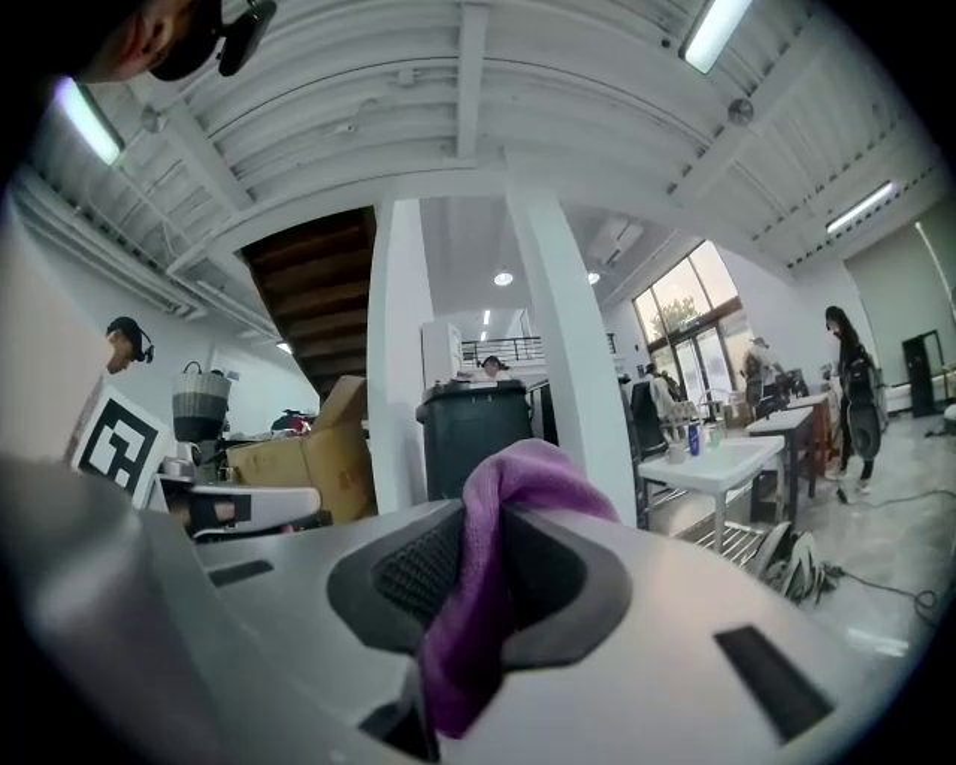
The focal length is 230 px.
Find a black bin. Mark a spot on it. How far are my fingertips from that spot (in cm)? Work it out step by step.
Where the fingertips would meet: pixel (468, 496), depth ≈ 10.7 cm
Black bin: pixel (469, 420), depth ≈ 102.3 cm
Ahead = object depth - fingertip depth = 102.3 - 10.7 = 91.6 cm
Right of the fingertips ≈ -5.1 cm
Down from the fingertips ≈ 8.5 cm
Straight-line distance = √(ahead² + right² + down²) = √(91.6² + (-5.1)² + 8.5²) = 92.1 cm
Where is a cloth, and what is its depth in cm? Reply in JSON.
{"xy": [532, 474], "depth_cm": 10.6}
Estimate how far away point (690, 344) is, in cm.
418.6
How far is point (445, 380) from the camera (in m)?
2.03
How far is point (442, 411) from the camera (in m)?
1.02
